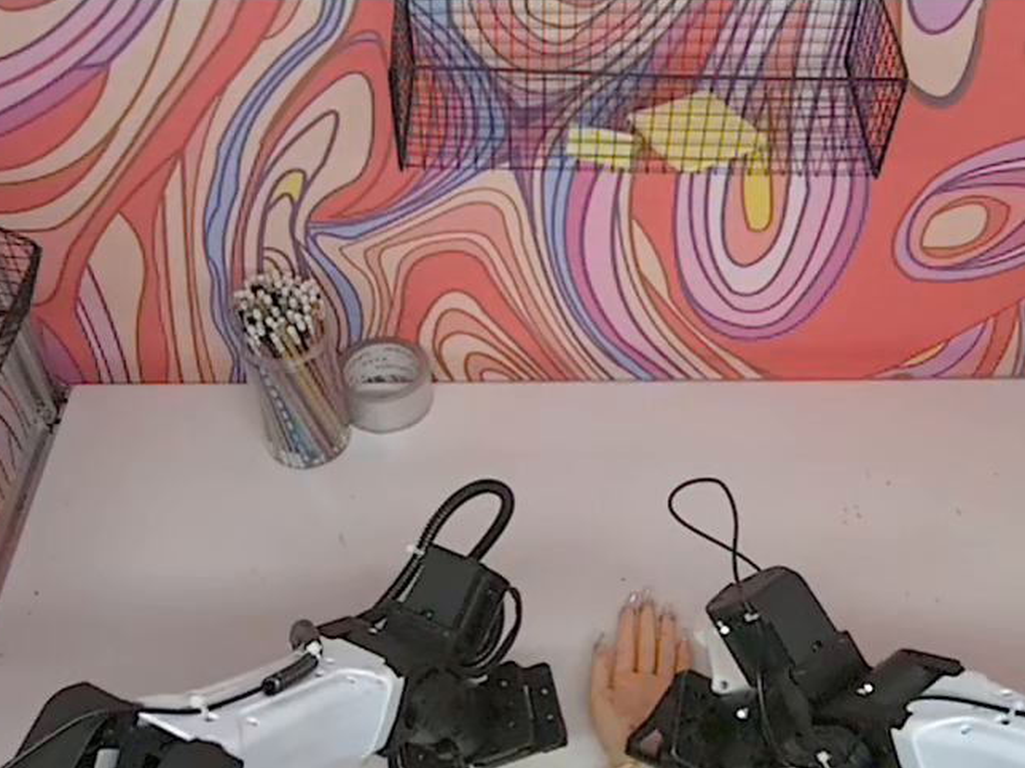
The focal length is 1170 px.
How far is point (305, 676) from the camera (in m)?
0.617
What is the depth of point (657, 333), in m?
1.226
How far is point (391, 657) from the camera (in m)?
0.679
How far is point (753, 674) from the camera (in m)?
0.734
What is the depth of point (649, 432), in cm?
120.5
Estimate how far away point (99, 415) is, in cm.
125.2
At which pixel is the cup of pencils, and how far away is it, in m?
(300, 384), 1.085 m
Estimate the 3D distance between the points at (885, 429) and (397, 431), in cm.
50.3
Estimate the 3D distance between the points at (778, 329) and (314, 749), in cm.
77.5
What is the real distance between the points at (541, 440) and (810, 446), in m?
0.278
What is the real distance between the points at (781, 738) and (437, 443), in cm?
61.1
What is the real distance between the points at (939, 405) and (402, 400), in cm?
57.0
